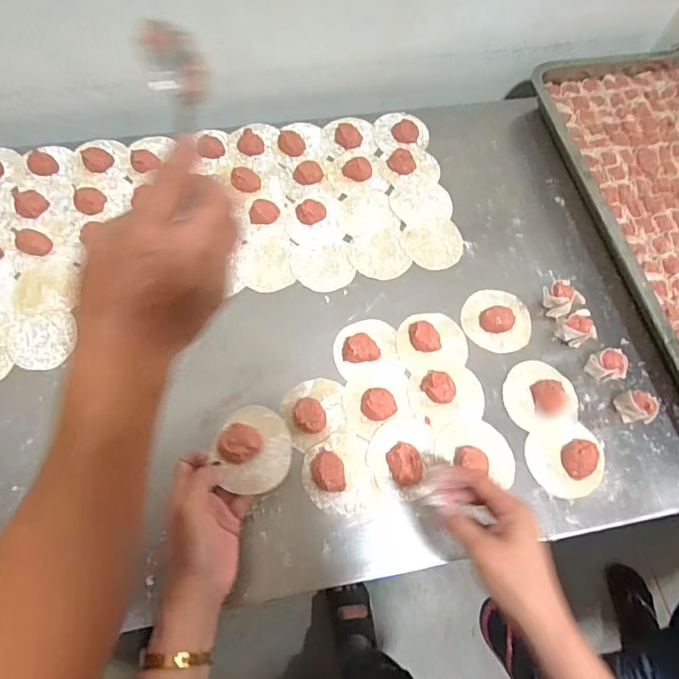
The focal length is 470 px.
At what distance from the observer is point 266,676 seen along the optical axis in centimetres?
105.7

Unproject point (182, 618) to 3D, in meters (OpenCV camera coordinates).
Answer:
(-0.112, 0.198, 0.334)

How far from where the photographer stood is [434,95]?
751 mm

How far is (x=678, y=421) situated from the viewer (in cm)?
52.6

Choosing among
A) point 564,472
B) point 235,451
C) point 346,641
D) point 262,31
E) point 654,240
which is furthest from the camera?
point 346,641

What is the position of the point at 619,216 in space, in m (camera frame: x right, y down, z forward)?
(0.358, -0.157, 0.600)

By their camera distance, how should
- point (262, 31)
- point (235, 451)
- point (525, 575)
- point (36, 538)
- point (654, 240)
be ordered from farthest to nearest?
point (262, 31), point (654, 240), point (235, 451), point (525, 575), point (36, 538)

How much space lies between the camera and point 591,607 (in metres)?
1.164

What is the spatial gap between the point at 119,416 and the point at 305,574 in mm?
260

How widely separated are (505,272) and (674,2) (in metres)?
0.478

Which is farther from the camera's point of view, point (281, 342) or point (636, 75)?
point (636, 75)

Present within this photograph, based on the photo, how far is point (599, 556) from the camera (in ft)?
3.991

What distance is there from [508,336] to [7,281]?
59.1cm

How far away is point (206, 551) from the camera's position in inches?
14.16

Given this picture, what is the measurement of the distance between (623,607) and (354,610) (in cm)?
65.9

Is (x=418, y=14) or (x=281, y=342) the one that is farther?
(x=418, y=14)

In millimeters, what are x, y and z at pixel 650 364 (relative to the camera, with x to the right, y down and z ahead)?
(369, 30, 558)

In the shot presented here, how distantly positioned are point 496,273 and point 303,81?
469 millimetres

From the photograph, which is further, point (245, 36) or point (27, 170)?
point (245, 36)

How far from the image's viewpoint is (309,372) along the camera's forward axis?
529mm

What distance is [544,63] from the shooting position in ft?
2.228

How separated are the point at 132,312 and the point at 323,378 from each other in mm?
281

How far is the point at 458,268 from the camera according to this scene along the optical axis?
1.954 feet
